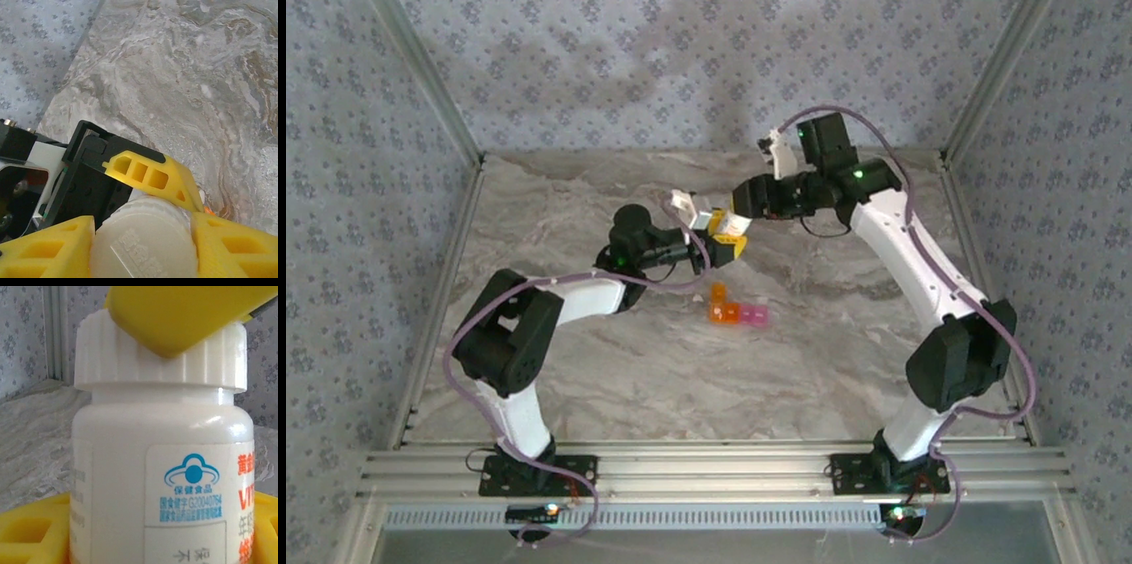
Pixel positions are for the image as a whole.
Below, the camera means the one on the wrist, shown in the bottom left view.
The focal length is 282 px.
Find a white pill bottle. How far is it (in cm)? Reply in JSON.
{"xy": [163, 461], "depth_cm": 5.3}
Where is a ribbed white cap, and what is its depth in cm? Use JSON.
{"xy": [150, 371], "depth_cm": 5.6}
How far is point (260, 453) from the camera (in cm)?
51.0
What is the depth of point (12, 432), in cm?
48.7
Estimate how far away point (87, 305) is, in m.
0.678
